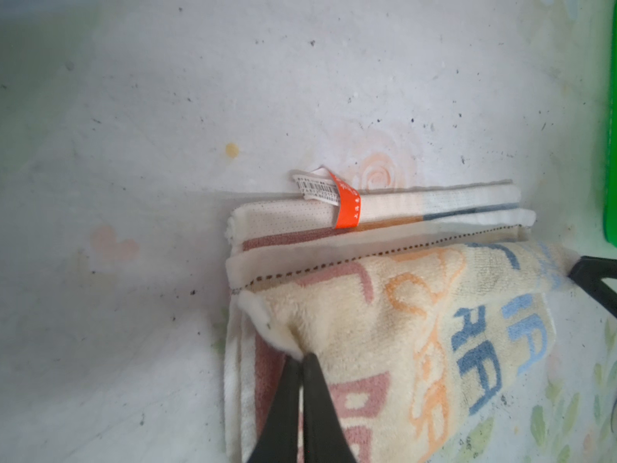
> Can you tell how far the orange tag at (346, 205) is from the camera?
0.13 metres
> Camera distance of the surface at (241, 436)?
0.11 metres
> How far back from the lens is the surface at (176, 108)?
0.10 metres
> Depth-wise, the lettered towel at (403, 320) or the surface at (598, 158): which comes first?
The lettered towel at (403, 320)
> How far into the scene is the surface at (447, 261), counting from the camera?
0.14 metres
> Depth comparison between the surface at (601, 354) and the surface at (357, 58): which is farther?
The surface at (601, 354)
